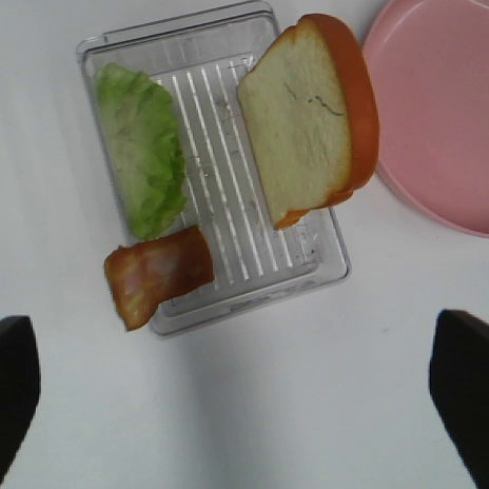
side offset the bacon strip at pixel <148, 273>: 5 centimeters left.
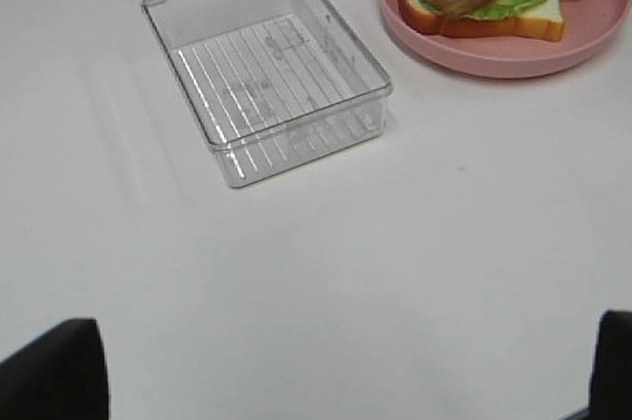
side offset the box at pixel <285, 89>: 4 centimeters left.
